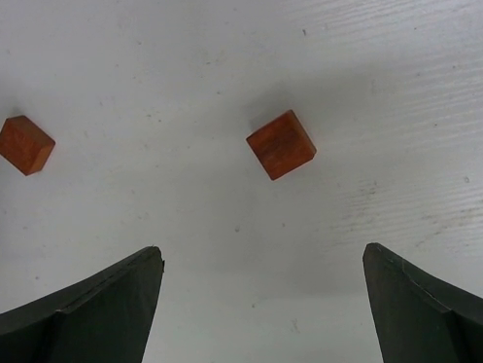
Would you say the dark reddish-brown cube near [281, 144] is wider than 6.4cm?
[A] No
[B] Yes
[A] No
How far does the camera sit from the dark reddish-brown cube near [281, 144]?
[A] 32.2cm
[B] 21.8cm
[B] 21.8cm
